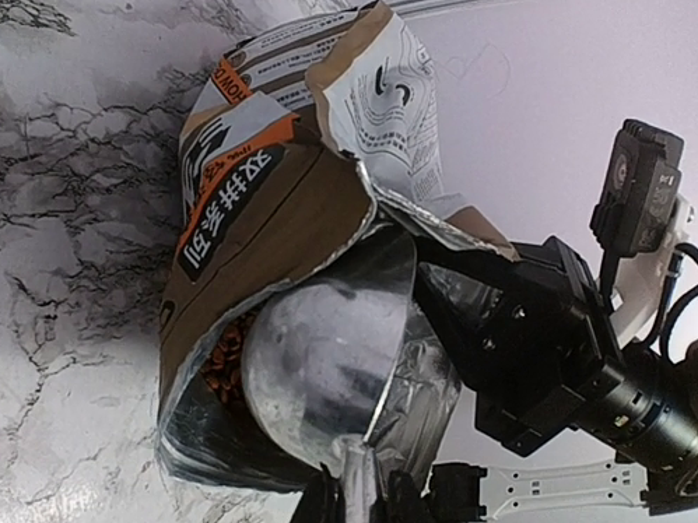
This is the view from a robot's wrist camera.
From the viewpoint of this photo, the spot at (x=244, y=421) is 15.9 cm away.
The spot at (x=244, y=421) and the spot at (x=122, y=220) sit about 14.4 cm from each other.
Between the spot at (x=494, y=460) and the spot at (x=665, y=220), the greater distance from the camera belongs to the spot at (x=494, y=460).
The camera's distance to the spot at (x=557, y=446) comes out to 70.0 cm.
